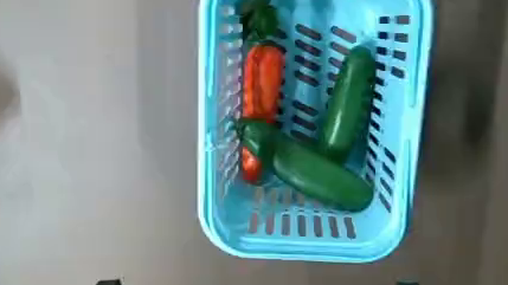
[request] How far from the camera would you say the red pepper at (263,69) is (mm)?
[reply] Estimated at 512 millimetres.
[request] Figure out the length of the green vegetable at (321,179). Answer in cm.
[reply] My estimate is 16 centimetres.
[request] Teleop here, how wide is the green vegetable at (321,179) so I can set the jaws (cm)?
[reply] About 5 centimetres, judging by the image.
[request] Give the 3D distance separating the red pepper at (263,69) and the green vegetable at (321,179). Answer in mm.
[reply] Estimated: 138 millimetres.
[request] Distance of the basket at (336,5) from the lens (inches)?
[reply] 21 inches, roughly.
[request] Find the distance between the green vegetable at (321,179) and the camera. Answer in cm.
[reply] 50 centimetres from the camera.
